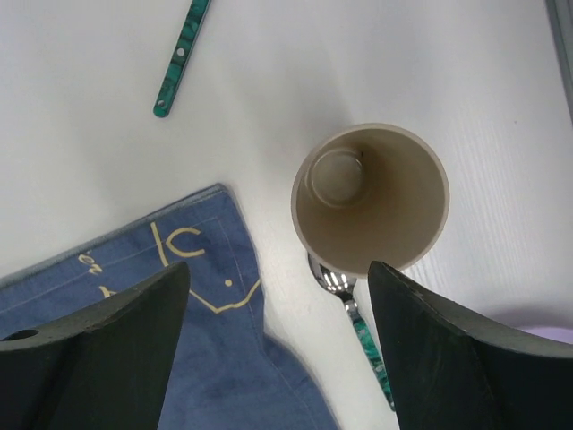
Measured from the camera, the spot at (x=527, y=51) sits behind the spot at (x=143, y=413) by 19 cm.
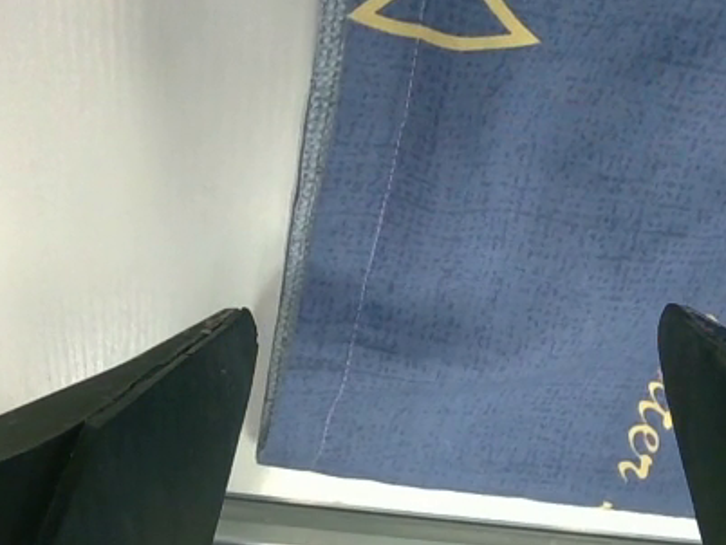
Measured from the camera, the spot at (x=584, y=226) sits behind the spot at (x=76, y=482) by 13 cm.
